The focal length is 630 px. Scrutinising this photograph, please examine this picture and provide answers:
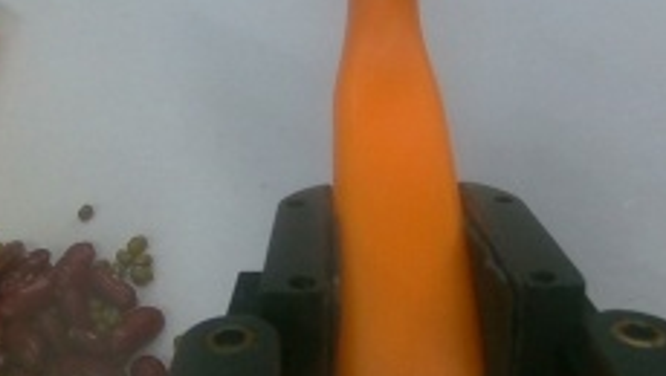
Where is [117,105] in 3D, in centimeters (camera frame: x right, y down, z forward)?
(-7.0, -2.7, 20.5)

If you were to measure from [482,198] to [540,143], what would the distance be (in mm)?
99

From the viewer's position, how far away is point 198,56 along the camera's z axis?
21.7 cm

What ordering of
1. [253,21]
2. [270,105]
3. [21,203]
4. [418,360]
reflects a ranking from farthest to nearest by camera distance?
[253,21] > [270,105] > [21,203] > [418,360]

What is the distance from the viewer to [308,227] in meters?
0.095

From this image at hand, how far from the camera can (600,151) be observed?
196mm

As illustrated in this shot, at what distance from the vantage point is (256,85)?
0.210 m

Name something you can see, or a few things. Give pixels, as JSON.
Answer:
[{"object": "brush handle", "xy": [392, 186]}]

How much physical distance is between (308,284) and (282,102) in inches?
5.21

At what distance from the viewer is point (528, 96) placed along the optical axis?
8.21 inches

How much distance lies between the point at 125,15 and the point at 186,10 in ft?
0.072

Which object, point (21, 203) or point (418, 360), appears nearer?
point (418, 360)

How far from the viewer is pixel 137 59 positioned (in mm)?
216

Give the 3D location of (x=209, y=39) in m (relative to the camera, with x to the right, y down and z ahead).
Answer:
(-0.043, -0.052, 0.222)

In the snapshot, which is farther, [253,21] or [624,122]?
[253,21]

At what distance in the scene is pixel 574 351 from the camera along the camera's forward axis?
0.236 feet

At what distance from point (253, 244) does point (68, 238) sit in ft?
0.172

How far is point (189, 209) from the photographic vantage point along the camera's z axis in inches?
7.20
